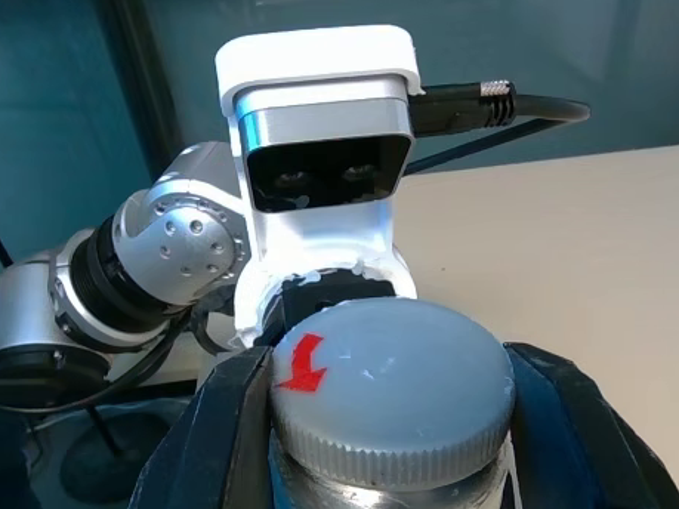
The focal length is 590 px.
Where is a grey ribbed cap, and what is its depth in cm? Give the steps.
Location: (395, 378)
Edge pixels: (271, 395), (514, 395)
Apparent span = 514 - 271 = 243 px
Actual span: about 4.8 cm
Depth = focal length * actual span / apparent span = 590 * 4.8 / 243 = 11.7 cm
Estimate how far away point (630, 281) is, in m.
0.530
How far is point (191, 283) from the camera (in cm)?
30.8
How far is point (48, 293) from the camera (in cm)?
33.2
